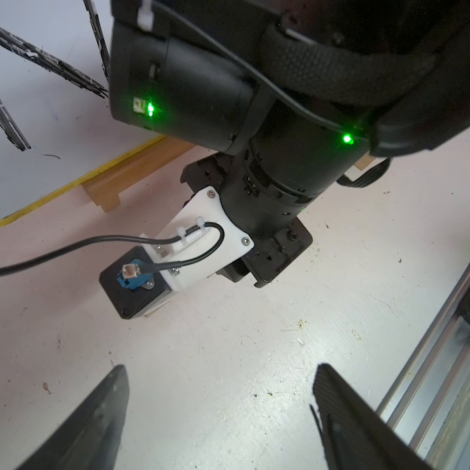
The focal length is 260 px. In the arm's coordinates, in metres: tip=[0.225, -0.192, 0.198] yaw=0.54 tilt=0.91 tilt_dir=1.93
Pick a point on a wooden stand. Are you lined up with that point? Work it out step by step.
Wooden stand: at (104, 188)
Where the gripper would land if lowered vertically: (179, 365)
Error right in the picture ~ -0.085 m
Error up in the picture ~ 0.148 m
Picture right, in the arm's axes = (cos(yaw), sin(yaw)) = (cos(0.54), sin(0.54)) = (0.858, 0.514)
Picture up, in the arm's axes = (-sin(yaw), cos(yaw)) = (-0.514, 0.858)
Move = error right * picture right + error up * picture up = -0.085 * (0.858, 0.514) + 0.148 * (-0.514, 0.858) = (-0.149, 0.083) m
Target = tip + move = (0.225, -0.192) + (-0.149, 0.083) = (0.076, -0.109) m
Length of the move = sqrt((-0.149)**2 + 0.083**2) = 0.171 m
Lined up (within 0.02 m)? 0.171 >= 0.02, so no
